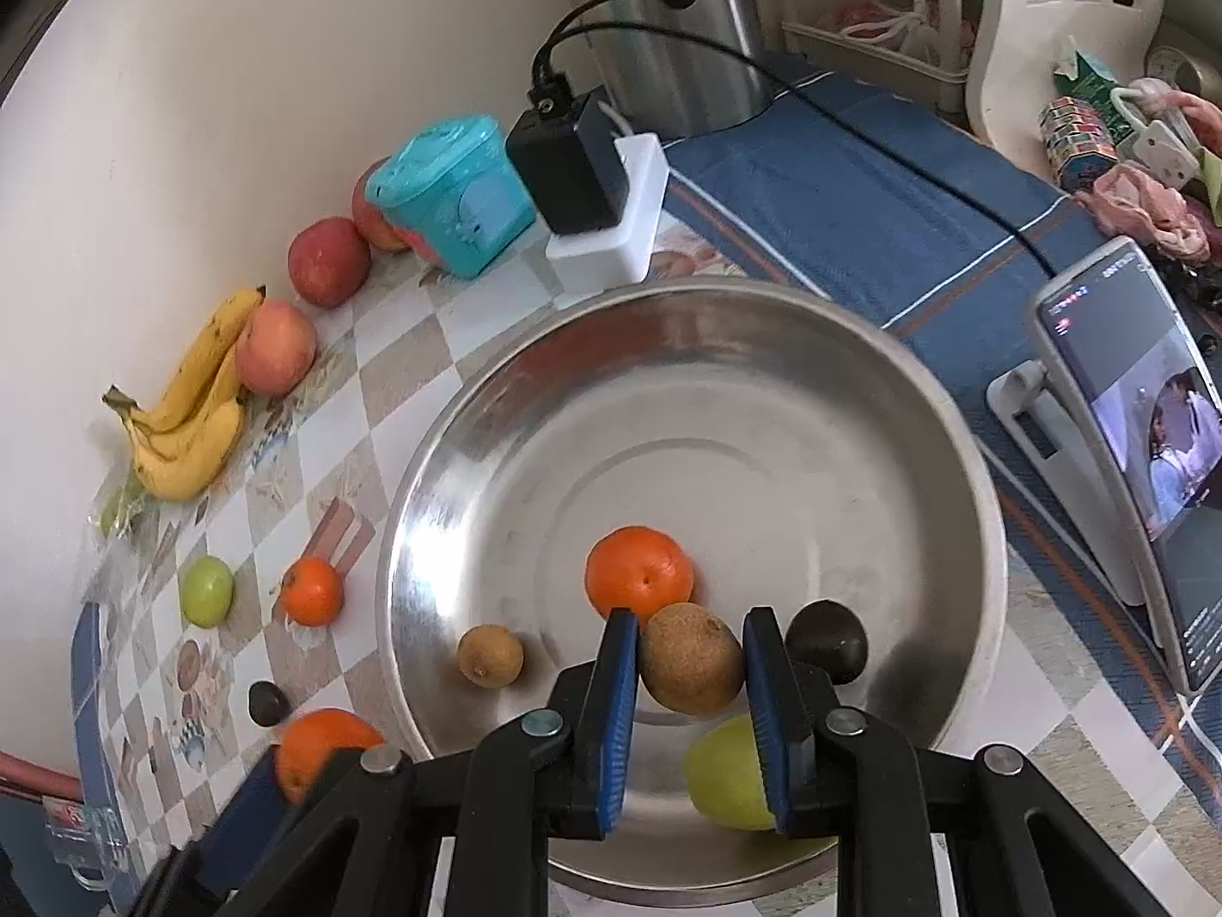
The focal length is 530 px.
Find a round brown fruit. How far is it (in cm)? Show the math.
Position in the image: (693, 659)
Endpoints: (691, 602), (691, 717)
Size in the image = 717 - 602 = 115 px
Actual size ≈ 2.6 cm
Depth = focal length * actual size / size in the image = 530 * 2.6 / 115 = 12.0 cm
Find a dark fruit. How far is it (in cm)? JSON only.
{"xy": [827, 641], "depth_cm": 15.5}
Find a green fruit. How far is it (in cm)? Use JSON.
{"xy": [730, 775], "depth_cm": 13.7}
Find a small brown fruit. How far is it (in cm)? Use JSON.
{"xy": [489, 653], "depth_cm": 18.1}
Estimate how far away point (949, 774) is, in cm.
6.9
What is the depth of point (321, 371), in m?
0.314
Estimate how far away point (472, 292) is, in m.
0.297
